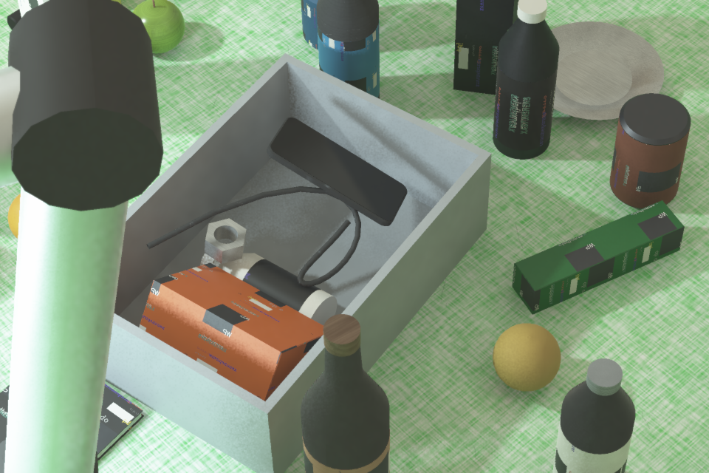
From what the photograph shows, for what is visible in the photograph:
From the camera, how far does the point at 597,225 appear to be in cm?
180.5

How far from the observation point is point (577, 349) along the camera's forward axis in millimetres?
1702

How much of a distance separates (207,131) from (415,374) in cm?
32.8

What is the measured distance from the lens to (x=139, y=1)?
204.1 cm

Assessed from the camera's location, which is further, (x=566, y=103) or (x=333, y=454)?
(x=566, y=103)

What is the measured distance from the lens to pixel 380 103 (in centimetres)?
175.9

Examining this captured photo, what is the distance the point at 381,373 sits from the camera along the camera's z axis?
5.537ft

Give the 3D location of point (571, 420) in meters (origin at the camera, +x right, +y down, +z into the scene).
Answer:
(0.190, 0.161, 1.479)

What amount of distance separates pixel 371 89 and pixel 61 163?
88.8 centimetres

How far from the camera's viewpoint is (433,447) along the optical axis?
1.63m

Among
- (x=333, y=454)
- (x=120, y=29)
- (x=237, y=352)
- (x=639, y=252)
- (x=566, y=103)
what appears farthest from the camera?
(x=566, y=103)

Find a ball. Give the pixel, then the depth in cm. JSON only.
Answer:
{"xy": [526, 357], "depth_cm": 162.3}

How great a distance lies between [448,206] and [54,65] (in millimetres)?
714

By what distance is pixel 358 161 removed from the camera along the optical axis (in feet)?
5.75

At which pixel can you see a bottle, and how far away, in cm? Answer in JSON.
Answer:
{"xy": [526, 83], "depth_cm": 177.5}

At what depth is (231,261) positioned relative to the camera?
1.71 metres

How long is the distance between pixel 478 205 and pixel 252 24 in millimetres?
425

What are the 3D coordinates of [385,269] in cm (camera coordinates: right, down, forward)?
(2.9, 3.2, 161.9)

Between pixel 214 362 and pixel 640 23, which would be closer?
pixel 214 362
